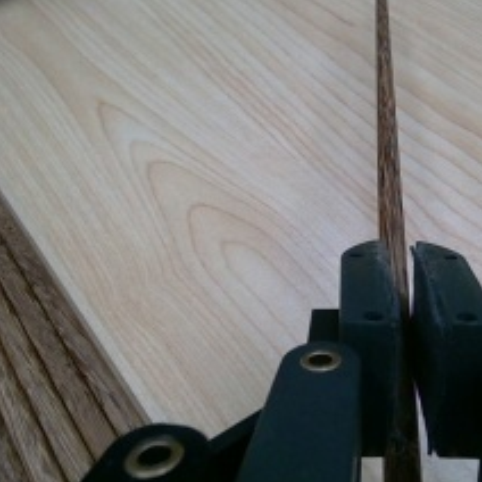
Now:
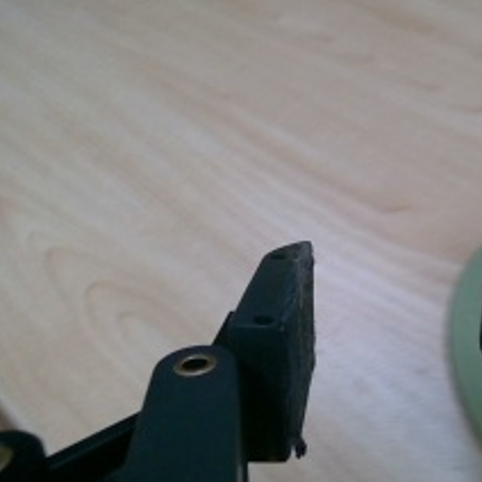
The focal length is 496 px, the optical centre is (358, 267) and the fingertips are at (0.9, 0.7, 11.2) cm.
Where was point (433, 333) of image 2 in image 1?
out of view
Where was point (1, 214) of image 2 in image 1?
[103, 118]
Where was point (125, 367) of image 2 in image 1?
[225, 301]
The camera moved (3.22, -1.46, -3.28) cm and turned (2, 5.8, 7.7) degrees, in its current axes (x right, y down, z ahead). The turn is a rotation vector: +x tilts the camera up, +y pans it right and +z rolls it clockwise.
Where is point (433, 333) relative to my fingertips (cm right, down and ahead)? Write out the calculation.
Match in image 1: out of view, so can't triangulate
Depth ≈ 20.1 cm
Right of the camera = (x - centre x) * depth / focal length = (433 - 358) * 20.1 / 496 = 3.0 cm
Down from the camera = (y - centre y) * depth / focal length = (333 - 267) * 20.1 / 496 = 2.7 cm
Offset = (right, down, depth) - fingertips = (3.0, 2.7, 20.1) - (0.9, 0.7, 11.2) = (2.1, 2.0, 8.9) cm
Is that point where the fingertips would close? no
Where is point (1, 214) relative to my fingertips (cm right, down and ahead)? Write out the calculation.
Match in image 1: (103, 118)
Lens distortion: small
With the camera's turn undone = (103, 118) rotated by (-2, -5.8, -7.7) degrees = (21, 169)
Parallax in y = 169 - 214 = -45 px
Pixels from centre = 169 - 267 = -98 px
Depth = (focal length * move down - pixels from centre * move ahead) / parallax = (496 * (-1.46) - (-98) * (-3.28)) / (-45) = (-724.16 - 321.44) / (-45) = -1045.6 / (-45) = 23.2 cm
Right of the camera ≈ -16.9 cm
Down from the camera ≈ -2.5 cm
Offset = (right, down, depth) - fingertips = (-16.9, -2.5, 23.2) - (0.9, 0.7, 11.2) = (-17.8, -3.2, 12.0) cm
Is that point where the fingertips would close? no
